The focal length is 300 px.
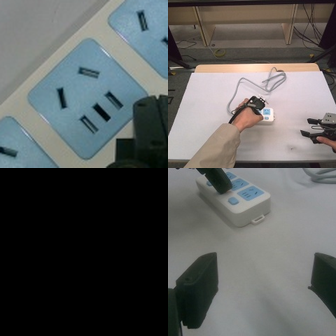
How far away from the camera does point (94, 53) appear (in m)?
0.119

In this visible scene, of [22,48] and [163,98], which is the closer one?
[163,98]

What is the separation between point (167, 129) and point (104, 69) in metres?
0.045

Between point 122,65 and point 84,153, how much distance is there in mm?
36

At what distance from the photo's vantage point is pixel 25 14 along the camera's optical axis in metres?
0.161

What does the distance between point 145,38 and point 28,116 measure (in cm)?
5.3

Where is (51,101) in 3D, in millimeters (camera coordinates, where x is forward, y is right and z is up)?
(119, -12, -7)

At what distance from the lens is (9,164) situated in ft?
0.385

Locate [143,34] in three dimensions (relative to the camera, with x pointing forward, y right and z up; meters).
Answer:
(0.116, 0.023, 0.019)

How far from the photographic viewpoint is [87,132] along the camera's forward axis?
0.372 ft

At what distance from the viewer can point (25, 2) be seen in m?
0.162

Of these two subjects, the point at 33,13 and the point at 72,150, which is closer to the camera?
the point at 72,150

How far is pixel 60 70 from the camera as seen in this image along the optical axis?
0.120 m

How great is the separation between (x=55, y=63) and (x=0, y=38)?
0.051m

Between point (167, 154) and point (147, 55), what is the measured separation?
0.053 meters

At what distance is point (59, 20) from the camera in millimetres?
157

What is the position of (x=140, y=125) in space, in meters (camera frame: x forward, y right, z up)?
(0.080, 0.015, -0.011)

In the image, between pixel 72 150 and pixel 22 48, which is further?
pixel 22 48

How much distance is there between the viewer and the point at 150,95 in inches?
4.34

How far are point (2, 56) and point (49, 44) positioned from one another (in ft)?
0.080

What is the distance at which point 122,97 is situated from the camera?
0.113m
